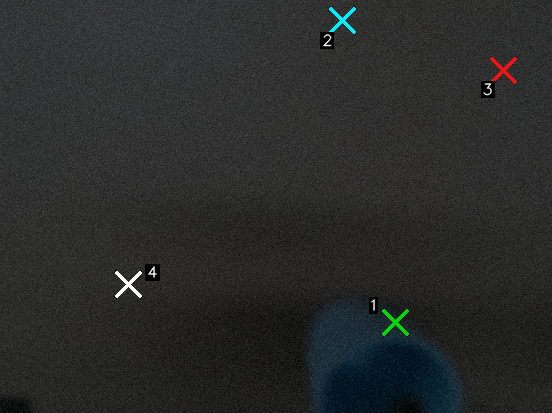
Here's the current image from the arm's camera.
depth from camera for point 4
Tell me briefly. Estimated at 36.0 cm.
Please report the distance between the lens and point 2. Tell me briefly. The camera is 34.0 cm from point 2.
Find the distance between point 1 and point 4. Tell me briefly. Estimated: 15.7 cm.
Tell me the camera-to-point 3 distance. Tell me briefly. 35.2 cm from the camera.
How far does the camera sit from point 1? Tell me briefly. Its depth is about 31.3 cm.
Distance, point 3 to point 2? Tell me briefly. Looks like 9.8 cm.
